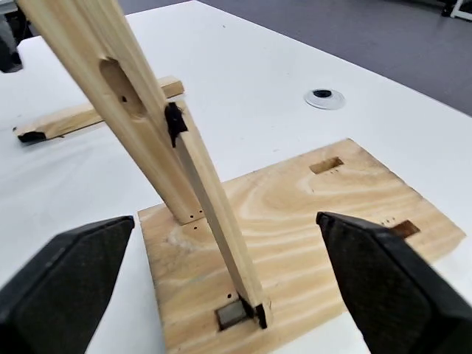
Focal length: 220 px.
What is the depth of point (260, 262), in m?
0.153
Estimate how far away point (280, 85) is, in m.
0.367
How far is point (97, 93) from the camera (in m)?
0.104
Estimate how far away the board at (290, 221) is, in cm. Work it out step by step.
Physical span ≈ 12.7 cm
Edges: (271, 166), (325, 321)
Span in the image = √((325 - 271)² + (321 - 166)²) = 164 px
Distance from the camera = focal length × physical span / span in the image = 220 × 12.7 / 164 = 17.0 cm
